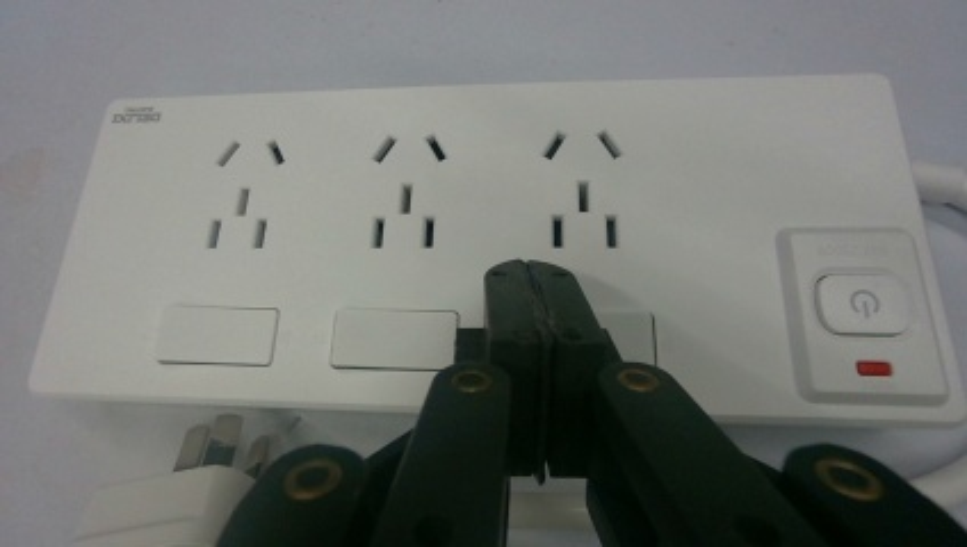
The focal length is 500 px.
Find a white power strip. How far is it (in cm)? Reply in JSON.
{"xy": [491, 240], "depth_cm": 12.1}
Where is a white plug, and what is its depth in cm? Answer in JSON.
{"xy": [172, 484], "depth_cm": 10.5}
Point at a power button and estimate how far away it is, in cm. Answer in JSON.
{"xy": [863, 306], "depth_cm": 10.6}
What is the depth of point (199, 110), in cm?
14.1
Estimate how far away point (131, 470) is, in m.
0.139
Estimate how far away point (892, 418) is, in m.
0.102
